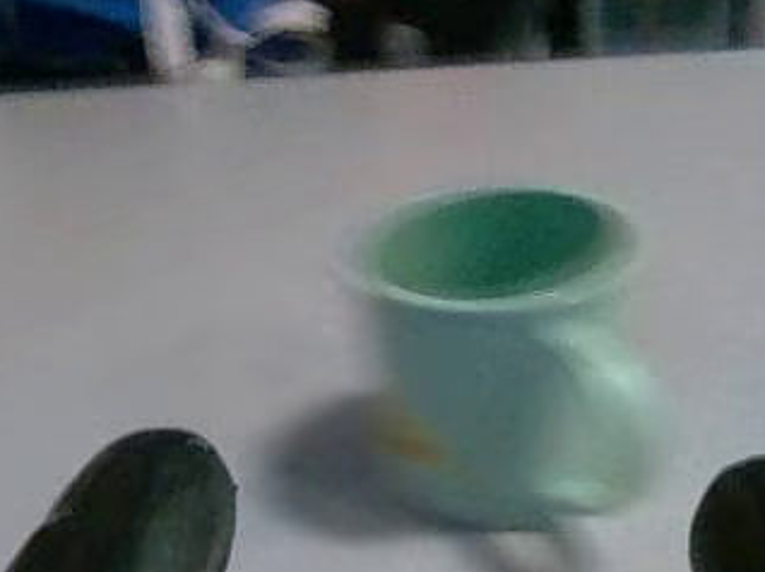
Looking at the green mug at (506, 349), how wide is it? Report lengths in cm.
About 6.8 centimetres, judging by the image.
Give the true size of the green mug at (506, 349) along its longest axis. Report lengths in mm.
It's about 107 millimetres long.
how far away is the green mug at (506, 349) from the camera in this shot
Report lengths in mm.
Somewhere near 251 millimetres.
